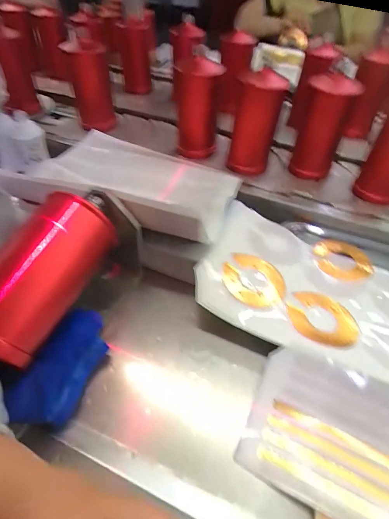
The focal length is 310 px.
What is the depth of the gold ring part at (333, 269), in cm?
47.5
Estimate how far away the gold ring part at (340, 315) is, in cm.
38.9
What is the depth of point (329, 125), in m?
0.533
